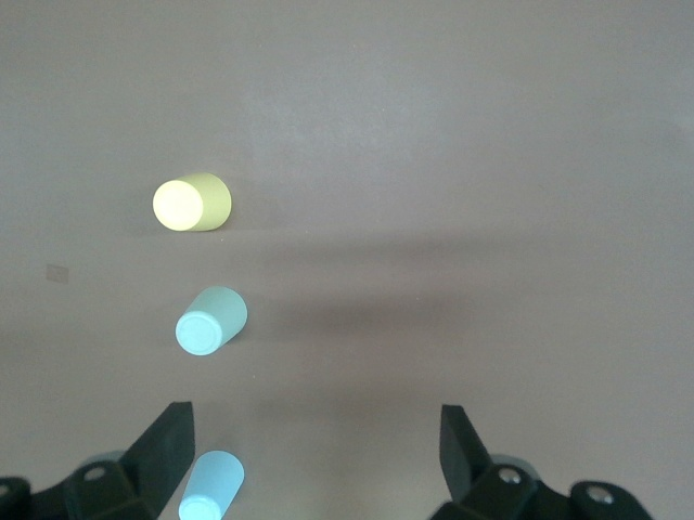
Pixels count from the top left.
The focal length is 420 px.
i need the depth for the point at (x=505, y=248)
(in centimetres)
55.1

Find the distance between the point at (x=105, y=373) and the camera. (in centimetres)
59.7

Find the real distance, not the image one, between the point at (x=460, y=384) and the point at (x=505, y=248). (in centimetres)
20.0

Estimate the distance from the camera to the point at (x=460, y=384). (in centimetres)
58.9

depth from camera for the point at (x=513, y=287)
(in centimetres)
56.1

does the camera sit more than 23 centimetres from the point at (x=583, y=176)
Yes.

